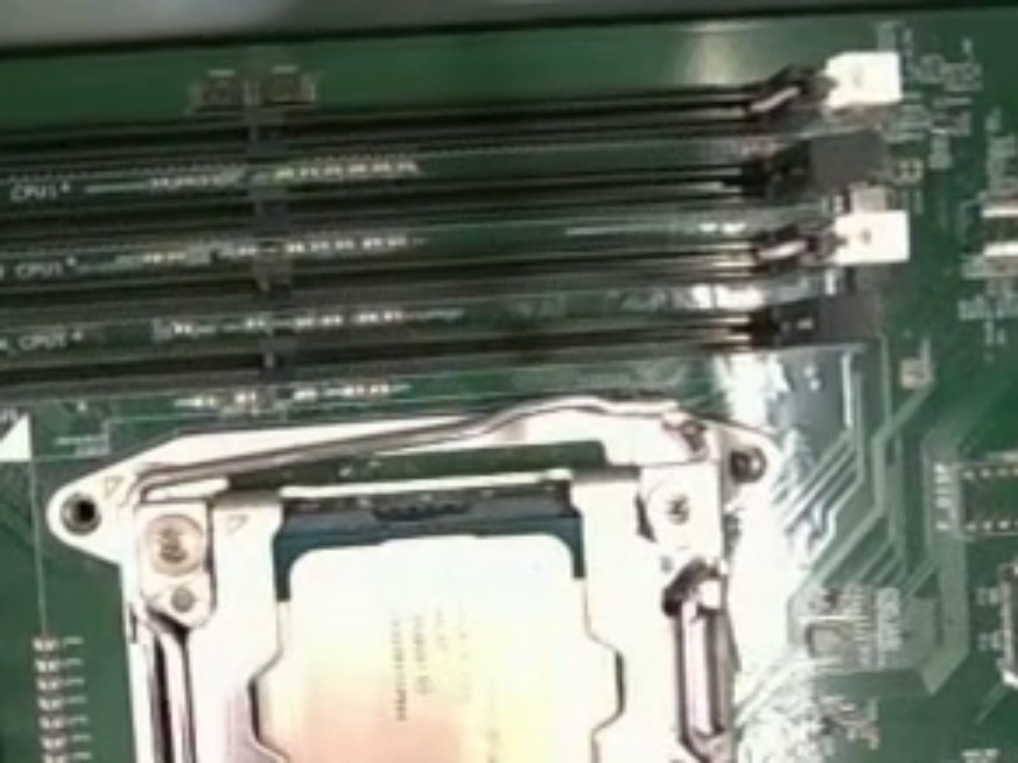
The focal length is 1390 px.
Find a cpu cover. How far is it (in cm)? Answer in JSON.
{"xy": [194, 687], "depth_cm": 19.0}
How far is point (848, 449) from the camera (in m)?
0.20
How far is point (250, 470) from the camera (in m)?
0.19
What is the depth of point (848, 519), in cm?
19.9
